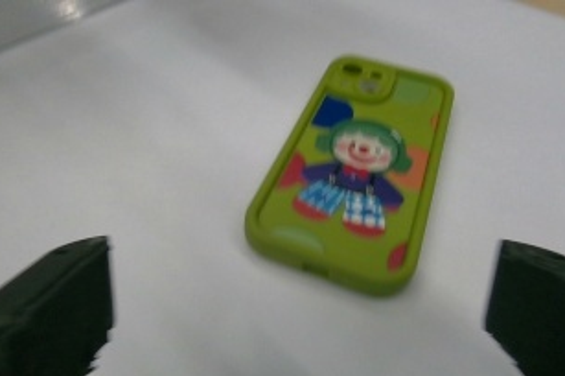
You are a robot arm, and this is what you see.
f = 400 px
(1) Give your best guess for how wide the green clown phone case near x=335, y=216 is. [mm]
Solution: ~74mm
